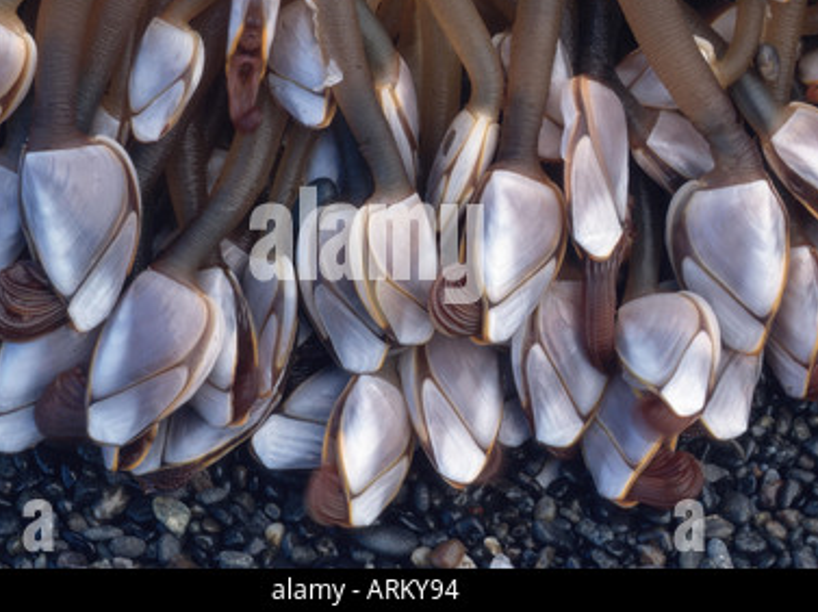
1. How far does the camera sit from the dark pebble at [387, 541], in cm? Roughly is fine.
34 centimeters.
